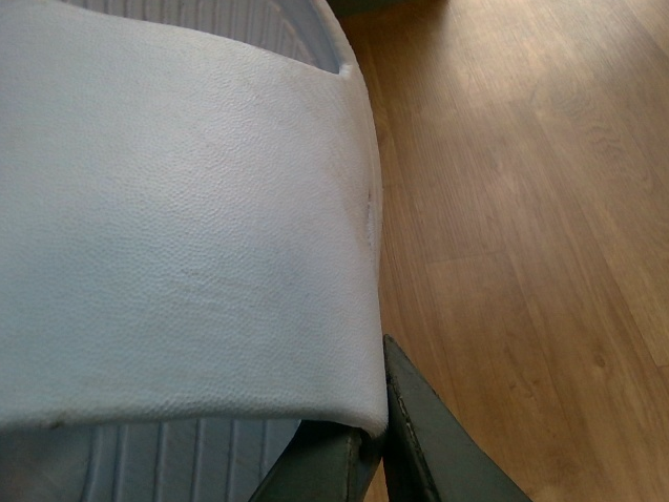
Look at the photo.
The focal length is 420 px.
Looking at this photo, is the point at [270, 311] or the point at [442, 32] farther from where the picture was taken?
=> The point at [442, 32]
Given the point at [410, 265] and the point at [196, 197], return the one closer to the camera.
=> The point at [196, 197]
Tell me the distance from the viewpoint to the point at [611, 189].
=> 58.7 cm
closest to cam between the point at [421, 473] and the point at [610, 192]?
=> The point at [421, 473]
